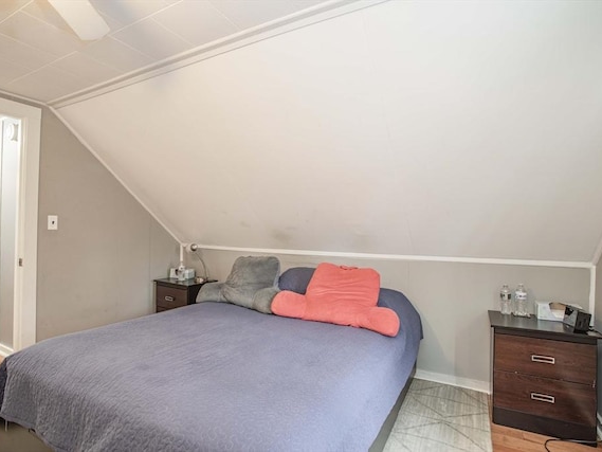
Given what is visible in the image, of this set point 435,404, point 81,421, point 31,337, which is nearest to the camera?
point 81,421

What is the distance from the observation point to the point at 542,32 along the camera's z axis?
137cm

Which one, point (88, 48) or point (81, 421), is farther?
point (88, 48)

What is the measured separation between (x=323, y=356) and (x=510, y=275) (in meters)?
1.64

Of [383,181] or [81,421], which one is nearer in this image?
[81,421]

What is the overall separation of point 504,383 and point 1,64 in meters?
3.73

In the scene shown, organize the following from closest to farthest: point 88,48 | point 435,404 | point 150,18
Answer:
1. point 150,18
2. point 88,48
3. point 435,404

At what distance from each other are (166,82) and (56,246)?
179 centimetres

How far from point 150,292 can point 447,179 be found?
3149 millimetres

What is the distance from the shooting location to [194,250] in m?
3.78

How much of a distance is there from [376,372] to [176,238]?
3003 millimetres

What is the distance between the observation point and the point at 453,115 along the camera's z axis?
5.80 ft

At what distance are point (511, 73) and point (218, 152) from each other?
1.88 m

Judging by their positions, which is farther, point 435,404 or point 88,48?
point 435,404

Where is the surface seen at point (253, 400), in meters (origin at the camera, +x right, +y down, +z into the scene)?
(-0.17, 0.62, 1.22)

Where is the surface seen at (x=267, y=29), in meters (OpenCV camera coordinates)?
(-0.17, -0.96, 1.68)

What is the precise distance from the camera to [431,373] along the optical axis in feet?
8.89

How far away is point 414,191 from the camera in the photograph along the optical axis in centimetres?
225

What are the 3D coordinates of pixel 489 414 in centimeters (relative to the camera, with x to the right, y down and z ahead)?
(122, 122, 223)

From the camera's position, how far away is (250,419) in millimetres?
1098

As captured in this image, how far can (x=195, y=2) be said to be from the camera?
152cm

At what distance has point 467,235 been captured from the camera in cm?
242

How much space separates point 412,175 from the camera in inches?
84.9
